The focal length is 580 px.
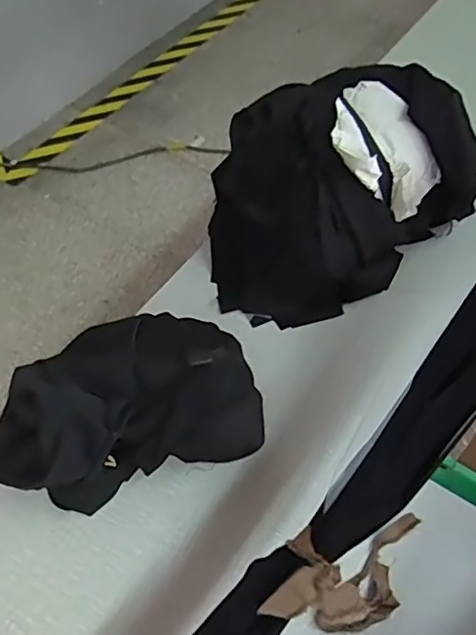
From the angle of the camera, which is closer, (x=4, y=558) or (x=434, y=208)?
(x=4, y=558)

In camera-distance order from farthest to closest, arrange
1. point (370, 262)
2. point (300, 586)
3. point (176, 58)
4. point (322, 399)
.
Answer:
1. point (176, 58)
2. point (370, 262)
3. point (322, 399)
4. point (300, 586)

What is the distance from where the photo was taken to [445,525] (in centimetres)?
66.1

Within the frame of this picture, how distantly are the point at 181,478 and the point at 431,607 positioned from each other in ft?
1.051

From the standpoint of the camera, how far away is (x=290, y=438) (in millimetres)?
736

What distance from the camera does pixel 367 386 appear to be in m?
0.792

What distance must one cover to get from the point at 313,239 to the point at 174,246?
3.625 ft

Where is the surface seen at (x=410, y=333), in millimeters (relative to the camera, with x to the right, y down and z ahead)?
(249, 23, 841)

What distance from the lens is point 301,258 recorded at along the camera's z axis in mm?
831

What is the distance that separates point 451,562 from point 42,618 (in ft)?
1.505

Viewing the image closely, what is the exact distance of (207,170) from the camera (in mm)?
2063

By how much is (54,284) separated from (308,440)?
4.174 ft

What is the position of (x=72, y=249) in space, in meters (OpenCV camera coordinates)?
(-0.559, -0.231, 1.967)

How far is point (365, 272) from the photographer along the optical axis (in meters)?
0.852

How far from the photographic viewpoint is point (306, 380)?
78.4 centimetres

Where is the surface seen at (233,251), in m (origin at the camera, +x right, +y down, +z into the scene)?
(-0.006, -0.095, 0.838)

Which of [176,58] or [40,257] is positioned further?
[176,58]

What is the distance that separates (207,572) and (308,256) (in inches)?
17.29

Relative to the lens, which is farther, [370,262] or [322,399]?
[370,262]

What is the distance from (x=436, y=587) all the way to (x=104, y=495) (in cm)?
39.6

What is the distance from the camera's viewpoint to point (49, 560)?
65.3 cm

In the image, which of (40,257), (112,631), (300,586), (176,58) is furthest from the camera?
(176,58)

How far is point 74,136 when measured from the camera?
2.283m
